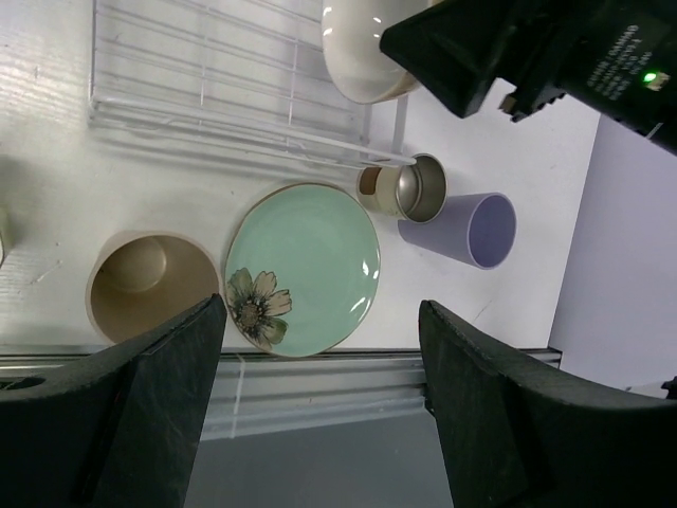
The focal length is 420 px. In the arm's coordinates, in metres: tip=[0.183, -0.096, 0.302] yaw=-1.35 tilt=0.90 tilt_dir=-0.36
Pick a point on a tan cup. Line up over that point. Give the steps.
Tan cup: at (149, 275)
Where the gripper would land: (190, 247)
Offset right in the picture ≈ -0.007 m
Offset up in the picture ≈ -0.041 m
Picture right, in the arm's axes = (cos(yaw), sin(yaw)) = (cos(-1.35), sin(-1.35)) = (0.219, -0.976)
Picture up, in the arm's axes = (-sin(yaw), cos(yaw)) = (0.976, 0.219)
Move = offset right × picture right + offset up × picture up = -0.007 × (0.219, -0.976) + (-0.041) × (0.976, 0.219) = (-0.042, -0.002) m
Target = tip + move = (0.183, -0.096) + (-0.042, -0.002) = (0.141, -0.098) m
Length of the move = √((-0.042)² + (-0.002)²) = 0.042 m
Already lined up (within 0.02 m)? 0.042 ≥ 0.02, so no
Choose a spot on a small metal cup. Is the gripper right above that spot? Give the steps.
Small metal cup: at (409, 193)
Where the gripper would land: (190, 247)
Offset right in the picture ≈ 0.289 m
Offset up in the picture ≈ 0.038 m
Picture right, in the arm's axes = (cos(yaw), sin(yaw)) = (cos(-1.35), sin(-1.35)) = (0.219, -0.976)
Picture up, in the arm's axes = (-sin(yaw), cos(yaw)) = (0.976, 0.219)
Move = offset right × picture right + offset up × picture up = 0.289 × (0.219, -0.976) + 0.038 × (0.976, 0.219) = (0.100, -0.274) m
Target = tip + move = (0.183, -0.096) + (0.100, -0.274) = (0.283, -0.370) m
Length of the move = √(0.100² + (-0.274)²) = 0.292 m
Lined up (within 0.02 m)? 0.292 ≥ 0.02, so no
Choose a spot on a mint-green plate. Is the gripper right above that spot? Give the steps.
Mint-green plate: at (304, 259)
Where the gripper would land: (190, 247)
Offset right in the picture ≈ 0.156 m
Offset up in the picture ≈ -0.039 m
Picture right, in the arm's axes = (cos(yaw), sin(yaw)) = (cos(-1.35), sin(-1.35)) = (0.219, -0.976)
Picture up, in the arm's axes = (-sin(yaw), cos(yaw)) = (0.976, 0.219)
Move = offset right × picture right + offset up × picture up = 0.156 × (0.219, -0.976) + (-0.039) × (0.976, 0.219) = (-0.004, -0.161) m
Target = tip + move = (0.183, -0.096) + (-0.004, -0.161) = (0.179, -0.257) m
Length of the move = √((-0.004)² + (-0.161)²) = 0.161 m
Lined up (within 0.02 m)? 0.161 ≥ 0.02, so no
